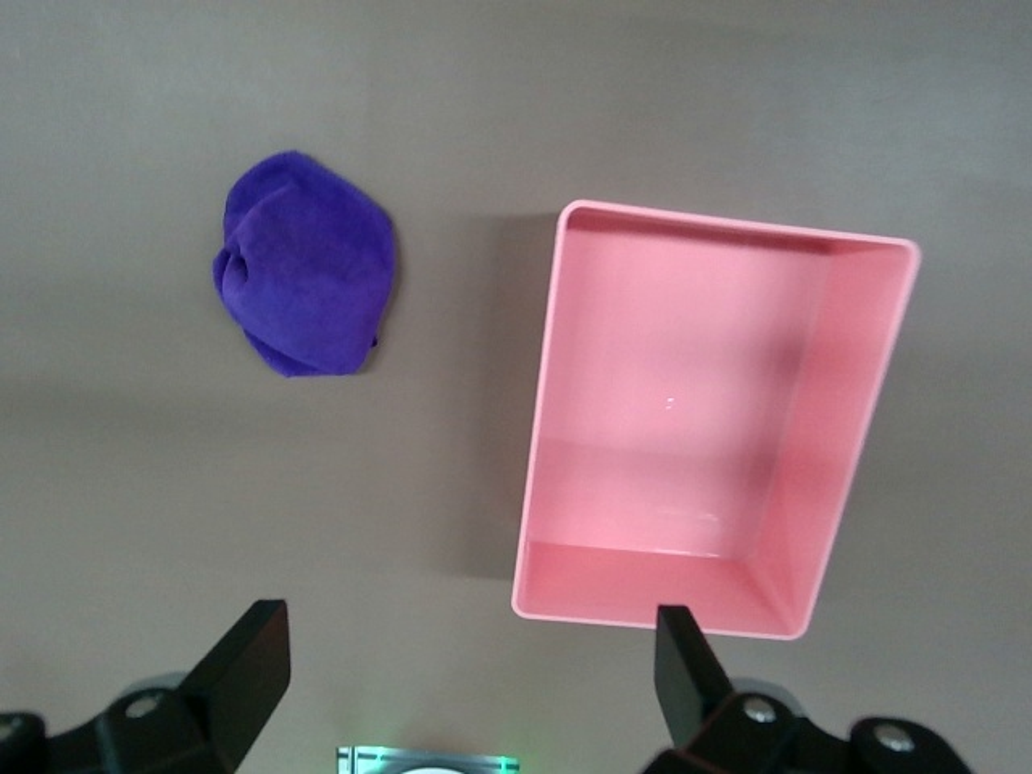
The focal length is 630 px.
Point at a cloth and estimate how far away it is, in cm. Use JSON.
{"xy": [307, 287], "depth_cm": 46.2}
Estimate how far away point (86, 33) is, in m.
0.458
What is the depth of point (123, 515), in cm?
58.1
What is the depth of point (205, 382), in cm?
54.2
